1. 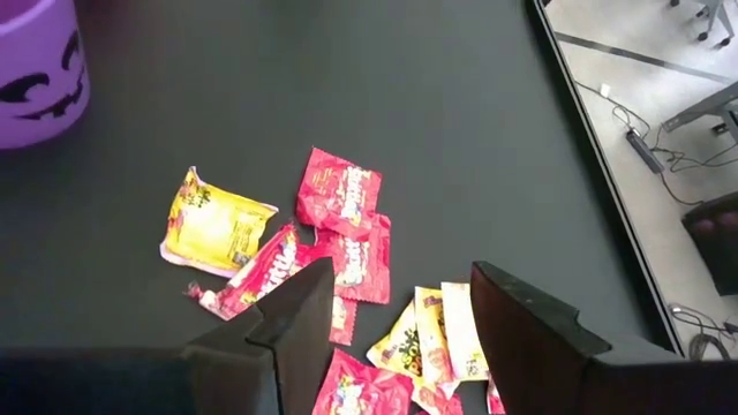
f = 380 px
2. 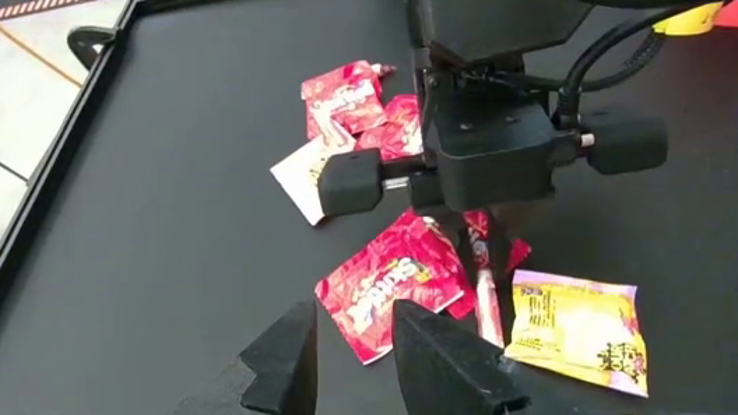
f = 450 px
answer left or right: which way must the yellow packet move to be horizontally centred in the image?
left

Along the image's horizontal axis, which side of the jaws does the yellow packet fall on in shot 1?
left

